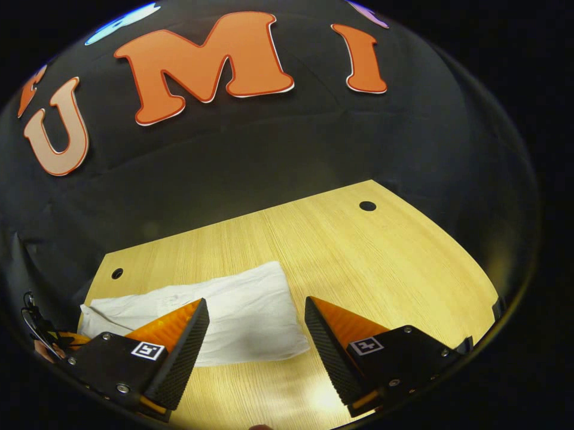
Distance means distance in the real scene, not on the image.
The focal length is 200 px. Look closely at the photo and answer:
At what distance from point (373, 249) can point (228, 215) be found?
0.45 meters

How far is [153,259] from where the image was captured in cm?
49.3

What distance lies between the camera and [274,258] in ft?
1.51

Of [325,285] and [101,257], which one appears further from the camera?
[101,257]

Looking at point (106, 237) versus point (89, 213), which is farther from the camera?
point (106, 237)

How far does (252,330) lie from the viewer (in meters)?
0.27

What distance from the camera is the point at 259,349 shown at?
0.24m

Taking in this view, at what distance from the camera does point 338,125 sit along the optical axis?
478mm

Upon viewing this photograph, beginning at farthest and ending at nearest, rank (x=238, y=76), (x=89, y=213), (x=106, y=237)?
(x=106, y=237) → (x=89, y=213) → (x=238, y=76)

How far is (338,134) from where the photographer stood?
1.646ft

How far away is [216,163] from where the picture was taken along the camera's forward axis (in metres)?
0.45

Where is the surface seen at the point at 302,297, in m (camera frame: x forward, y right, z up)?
(0.360, 0.038, -0.190)

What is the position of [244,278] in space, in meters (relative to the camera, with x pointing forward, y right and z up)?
(0.381, -0.086, -0.154)

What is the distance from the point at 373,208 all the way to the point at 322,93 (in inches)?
15.96

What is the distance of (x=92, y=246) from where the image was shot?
45.2 cm

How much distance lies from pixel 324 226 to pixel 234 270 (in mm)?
278

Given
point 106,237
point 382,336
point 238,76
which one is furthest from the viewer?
point 106,237

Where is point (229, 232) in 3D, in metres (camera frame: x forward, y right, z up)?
(0.566, -0.174, -0.060)

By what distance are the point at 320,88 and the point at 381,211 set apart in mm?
431

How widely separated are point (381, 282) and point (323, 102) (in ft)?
1.64

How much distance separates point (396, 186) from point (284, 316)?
2.263 ft

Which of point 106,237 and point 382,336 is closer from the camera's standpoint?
point 382,336

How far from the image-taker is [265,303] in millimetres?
318
